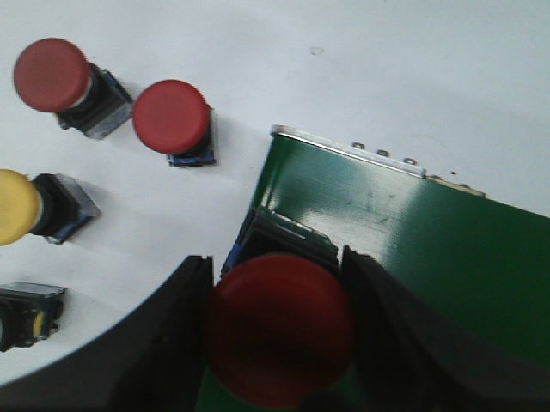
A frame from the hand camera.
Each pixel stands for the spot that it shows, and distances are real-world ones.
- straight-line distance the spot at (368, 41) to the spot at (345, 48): 16 mm.
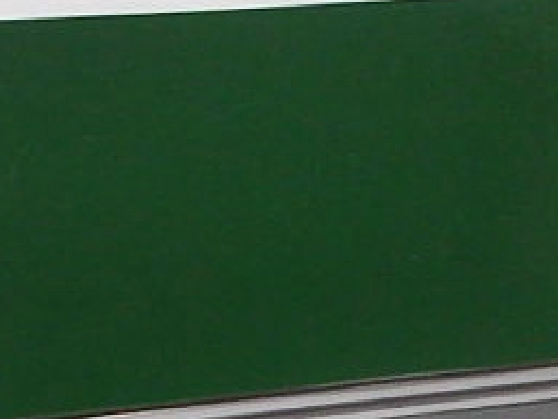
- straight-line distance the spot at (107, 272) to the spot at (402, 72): 133 mm.
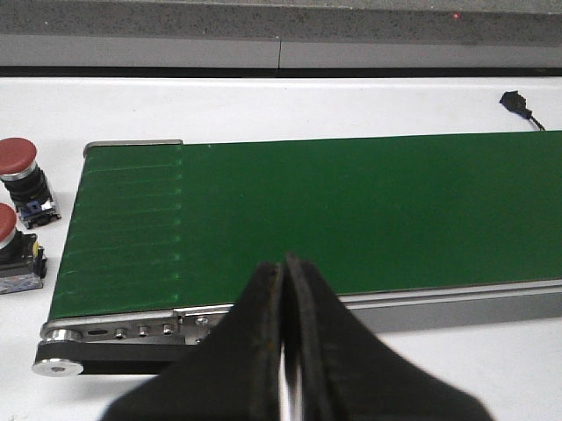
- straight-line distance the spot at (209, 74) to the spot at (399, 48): 239 mm.
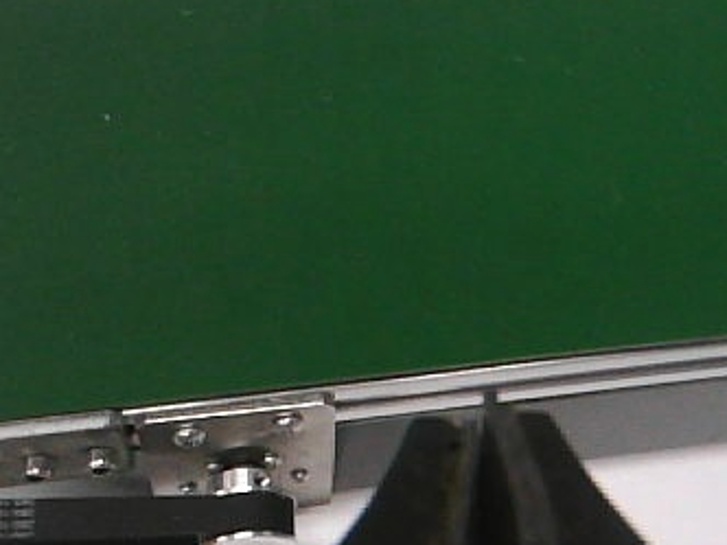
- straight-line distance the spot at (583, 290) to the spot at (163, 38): 155 mm.
